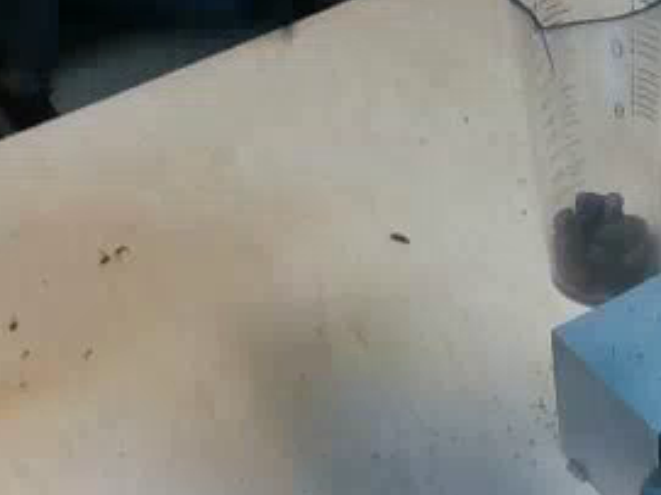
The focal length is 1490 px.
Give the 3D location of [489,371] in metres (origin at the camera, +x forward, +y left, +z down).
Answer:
(0.475, -0.051, 0.040)

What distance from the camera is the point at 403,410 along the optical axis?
0.47 meters

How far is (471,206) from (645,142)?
0.11 m

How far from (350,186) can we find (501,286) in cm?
8.6

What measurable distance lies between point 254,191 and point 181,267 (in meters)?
0.05

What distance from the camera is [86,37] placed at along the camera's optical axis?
0.997ft

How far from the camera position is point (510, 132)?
0.57 metres

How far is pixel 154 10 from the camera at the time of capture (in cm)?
31.5

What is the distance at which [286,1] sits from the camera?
1.079 ft

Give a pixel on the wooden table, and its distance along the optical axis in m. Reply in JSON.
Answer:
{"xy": [189, 391], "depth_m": 0.492}

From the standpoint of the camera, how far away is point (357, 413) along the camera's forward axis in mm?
471

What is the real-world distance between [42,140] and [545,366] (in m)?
0.25

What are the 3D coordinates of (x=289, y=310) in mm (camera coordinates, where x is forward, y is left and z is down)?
(515, 14, 22)

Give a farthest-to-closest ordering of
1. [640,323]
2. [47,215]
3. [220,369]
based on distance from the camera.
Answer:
[47,215]
[220,369]
[640,323]

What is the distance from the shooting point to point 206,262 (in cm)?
54.4

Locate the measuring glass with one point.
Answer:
(601, 98)

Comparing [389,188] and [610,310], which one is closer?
[610,310]

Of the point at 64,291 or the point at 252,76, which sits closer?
the point at 64,291

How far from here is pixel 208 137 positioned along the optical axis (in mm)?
605
